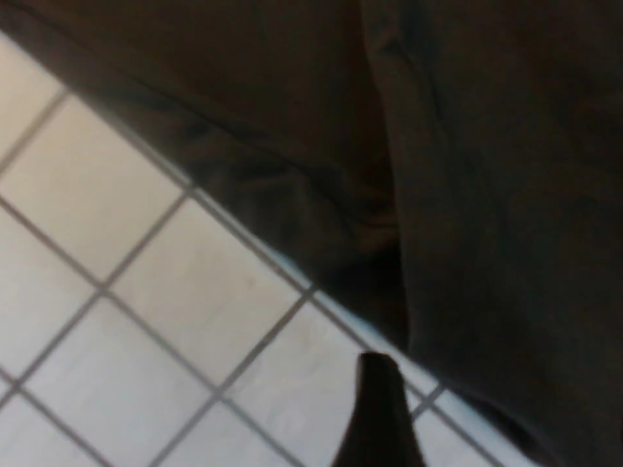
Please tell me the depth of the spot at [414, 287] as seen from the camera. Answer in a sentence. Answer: Looking through the camera, the spot at [414, 287] is about 18.6 cm away.
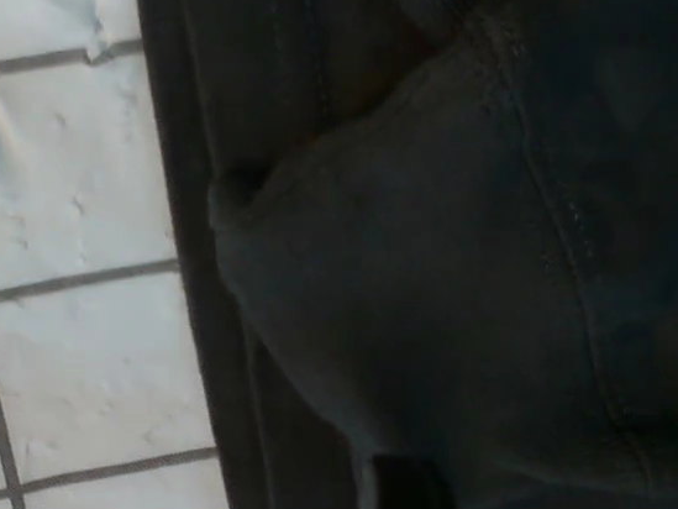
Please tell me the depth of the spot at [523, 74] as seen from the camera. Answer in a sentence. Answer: Looking through the camera, the spot at [523, 74] is about 18.5 cm away.
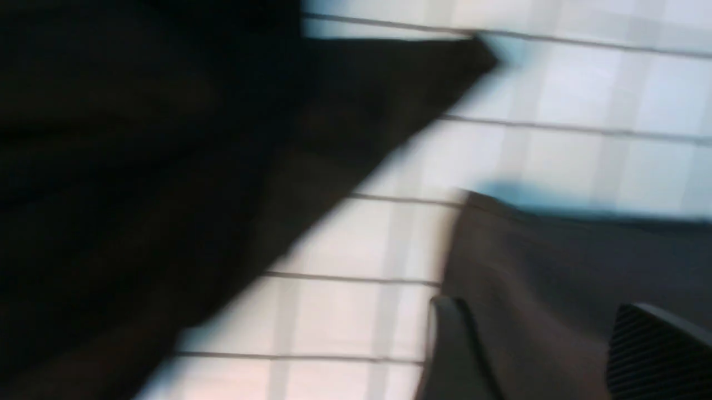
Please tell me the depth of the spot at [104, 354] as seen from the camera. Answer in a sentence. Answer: Looking through the camera, the spot at [104, 354] is about 21.3 cm away.
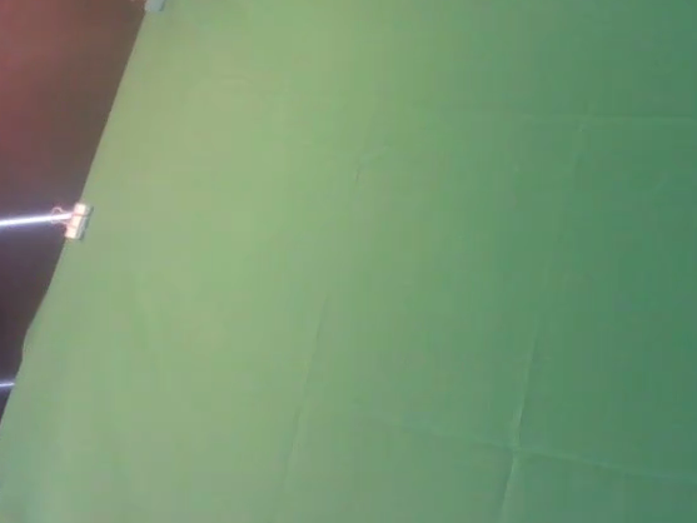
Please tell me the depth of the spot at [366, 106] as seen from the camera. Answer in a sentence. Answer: Looking through the camera, the spot at [366, 106] is about 92.4 cm away.
